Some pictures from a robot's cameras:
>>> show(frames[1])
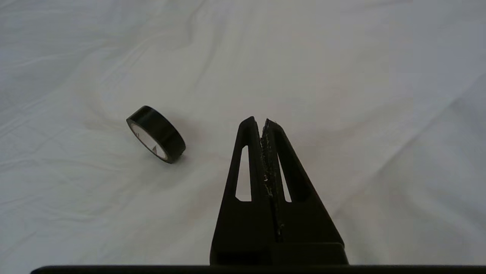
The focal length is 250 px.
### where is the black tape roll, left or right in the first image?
left

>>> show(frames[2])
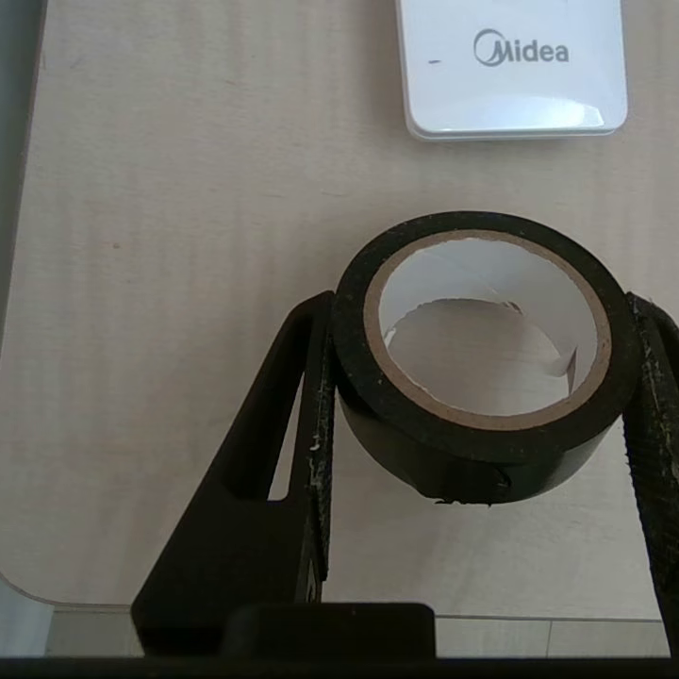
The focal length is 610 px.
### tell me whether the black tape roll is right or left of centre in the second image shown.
right

